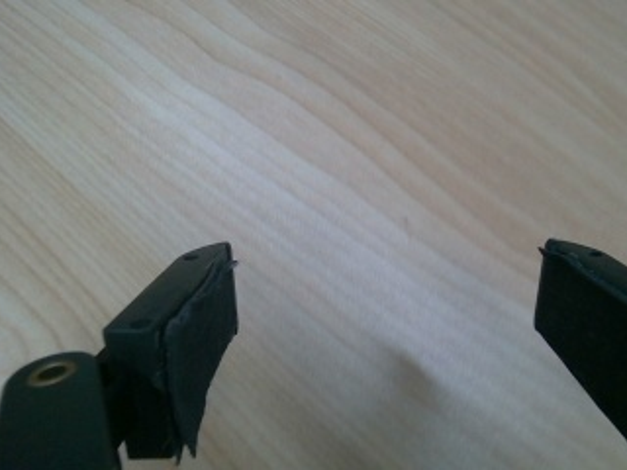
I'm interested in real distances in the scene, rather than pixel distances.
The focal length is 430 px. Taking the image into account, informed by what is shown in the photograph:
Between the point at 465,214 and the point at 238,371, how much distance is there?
9.6 cm

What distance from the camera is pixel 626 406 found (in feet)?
0.22

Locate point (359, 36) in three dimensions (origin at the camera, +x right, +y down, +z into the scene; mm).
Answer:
(21, -89, 188)

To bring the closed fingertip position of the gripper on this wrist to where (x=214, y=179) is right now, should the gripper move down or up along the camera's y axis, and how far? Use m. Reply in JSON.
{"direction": "up", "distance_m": 0.025}

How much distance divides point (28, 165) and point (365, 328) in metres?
0.12

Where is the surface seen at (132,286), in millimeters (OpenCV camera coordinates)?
(-52, 15, 127)

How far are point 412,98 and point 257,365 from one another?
0.403 ft

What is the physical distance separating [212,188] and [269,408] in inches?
2.80

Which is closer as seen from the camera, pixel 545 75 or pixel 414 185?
pixel 414 185

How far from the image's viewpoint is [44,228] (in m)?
0.13

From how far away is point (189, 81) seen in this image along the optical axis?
16.2 cm

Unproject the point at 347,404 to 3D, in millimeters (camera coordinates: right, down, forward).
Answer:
(10, 48, 121)

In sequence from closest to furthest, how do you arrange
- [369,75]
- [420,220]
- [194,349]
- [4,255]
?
[194,349] → [4,255] → [420,220] → [369,75]

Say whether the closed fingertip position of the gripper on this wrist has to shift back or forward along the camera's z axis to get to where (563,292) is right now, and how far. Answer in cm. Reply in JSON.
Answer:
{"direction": "back", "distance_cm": 2.9}

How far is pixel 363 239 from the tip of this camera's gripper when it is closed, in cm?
3.4

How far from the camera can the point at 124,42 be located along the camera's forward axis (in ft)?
0.54

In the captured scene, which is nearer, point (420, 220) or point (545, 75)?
point (420, 220)

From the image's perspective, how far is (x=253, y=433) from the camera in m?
0.12

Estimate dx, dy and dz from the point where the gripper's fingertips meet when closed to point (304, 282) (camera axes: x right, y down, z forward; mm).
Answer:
(-22, 9, 24)

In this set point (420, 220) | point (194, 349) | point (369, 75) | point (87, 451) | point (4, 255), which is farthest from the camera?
point (369, 75)

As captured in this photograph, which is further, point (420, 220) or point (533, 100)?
point (533, 100)

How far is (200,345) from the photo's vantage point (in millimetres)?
77

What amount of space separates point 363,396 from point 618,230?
0.13 metres

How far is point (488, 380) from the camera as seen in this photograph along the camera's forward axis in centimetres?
13.0

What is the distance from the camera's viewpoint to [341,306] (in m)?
0.13

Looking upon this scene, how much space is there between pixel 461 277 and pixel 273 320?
0.07 metres

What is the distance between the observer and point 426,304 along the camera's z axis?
137 mm
